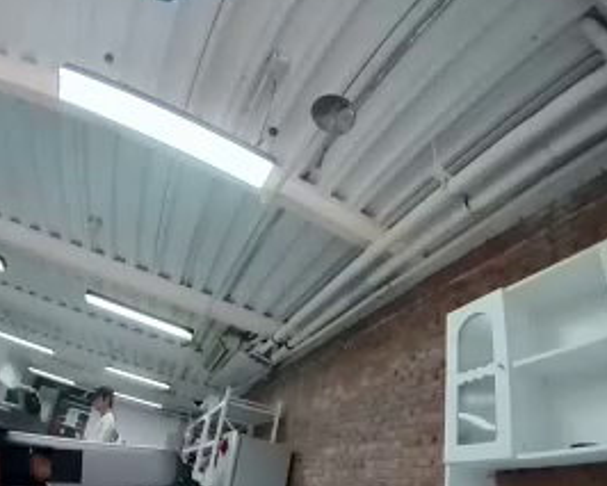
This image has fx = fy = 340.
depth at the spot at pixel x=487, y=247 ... 191 centimetres
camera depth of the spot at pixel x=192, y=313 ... 432 centimetres
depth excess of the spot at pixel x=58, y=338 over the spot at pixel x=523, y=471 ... 468 centimetres
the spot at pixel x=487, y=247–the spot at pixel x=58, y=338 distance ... 693 centimetres
